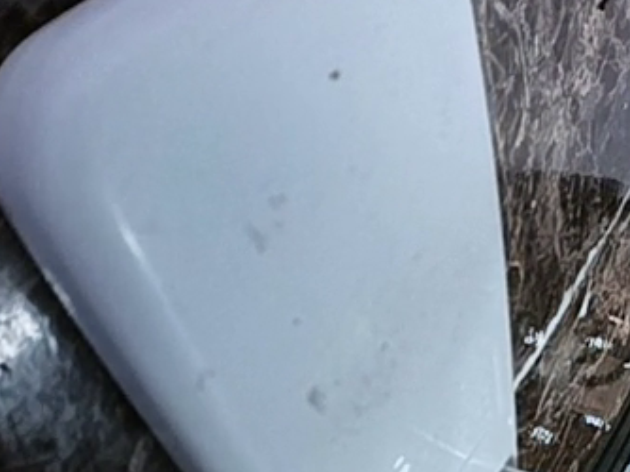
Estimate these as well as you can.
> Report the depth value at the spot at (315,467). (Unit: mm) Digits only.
69
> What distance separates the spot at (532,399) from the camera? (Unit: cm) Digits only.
16.6
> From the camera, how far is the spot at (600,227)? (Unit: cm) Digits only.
17.7
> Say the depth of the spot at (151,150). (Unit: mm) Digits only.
47
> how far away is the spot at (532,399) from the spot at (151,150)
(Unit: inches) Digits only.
5.8
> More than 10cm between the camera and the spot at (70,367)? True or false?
false
